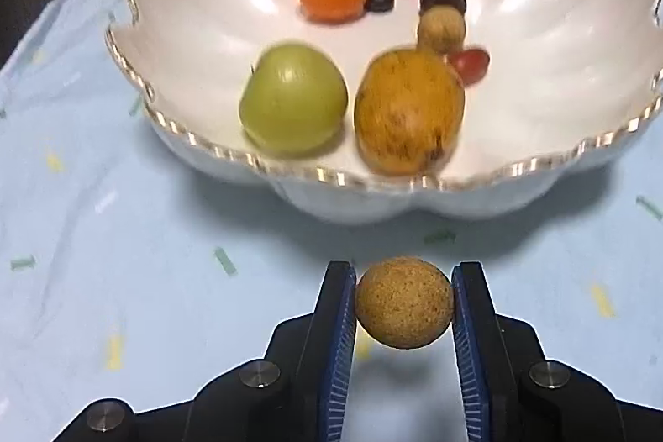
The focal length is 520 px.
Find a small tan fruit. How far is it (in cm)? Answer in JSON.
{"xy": [402, 302], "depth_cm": 10.5}
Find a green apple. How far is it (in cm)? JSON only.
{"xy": [294, 101], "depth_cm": 20.9}
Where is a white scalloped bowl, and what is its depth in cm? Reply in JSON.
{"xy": [584, 55], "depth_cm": 27.7}
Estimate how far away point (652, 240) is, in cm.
21.1
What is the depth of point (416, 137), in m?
0.206
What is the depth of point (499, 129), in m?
0.250
